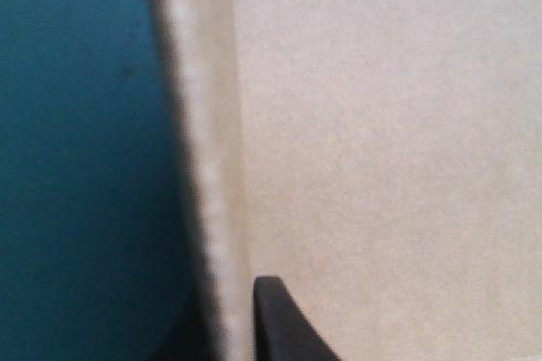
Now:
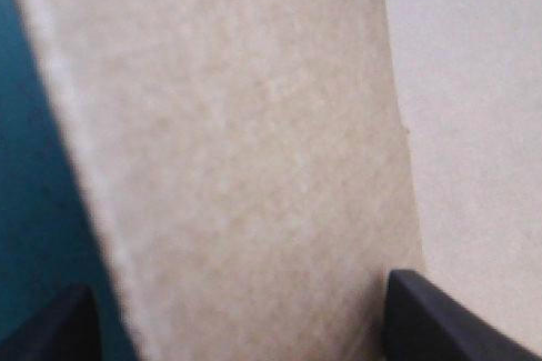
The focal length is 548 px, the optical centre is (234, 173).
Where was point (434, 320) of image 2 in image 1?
on the gripper
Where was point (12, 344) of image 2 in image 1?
on the gripper
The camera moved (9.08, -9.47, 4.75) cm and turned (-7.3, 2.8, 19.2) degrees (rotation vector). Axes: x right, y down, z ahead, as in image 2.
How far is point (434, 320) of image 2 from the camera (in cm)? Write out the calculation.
Same point in image 1: it moves with the camera, so can't triangulate
Estimated depth ≈ 9.3 cm
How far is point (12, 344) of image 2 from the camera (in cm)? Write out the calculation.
Same point in image 1: it moves with the camera, so can't triangulate
Estimated depth ≈ 9.1 cm
